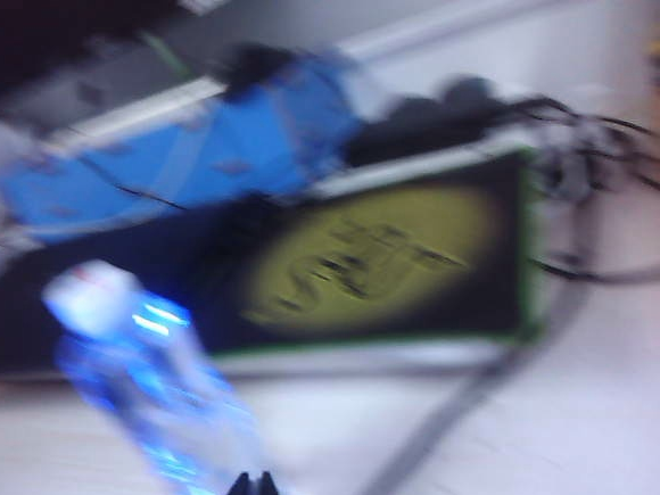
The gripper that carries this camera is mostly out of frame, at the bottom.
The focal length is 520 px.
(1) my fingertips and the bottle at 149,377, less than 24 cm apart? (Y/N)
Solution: Y.
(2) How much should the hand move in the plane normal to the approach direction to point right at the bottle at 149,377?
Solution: 6.2 cm to the left / 8.1 cm down.
